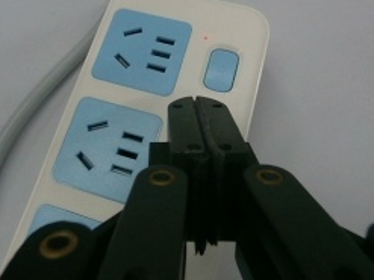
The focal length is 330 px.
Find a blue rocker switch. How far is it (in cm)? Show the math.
Location: (220, 70)
Edges: (206, 67), (235, 74)
Span in pixels = sqrt((235 - 206)^2 + (74 - 67)^2) = 30 px
True span ≈ 1.2 cm
Depth = focal length * true span / span in pixels = 330 * 1.2 / 30 = 13.2 cm
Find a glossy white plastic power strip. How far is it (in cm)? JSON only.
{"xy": [180, 82], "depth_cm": 12.9}
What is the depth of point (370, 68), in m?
0.16
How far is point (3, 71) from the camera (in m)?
0.17
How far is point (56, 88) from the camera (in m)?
0.16
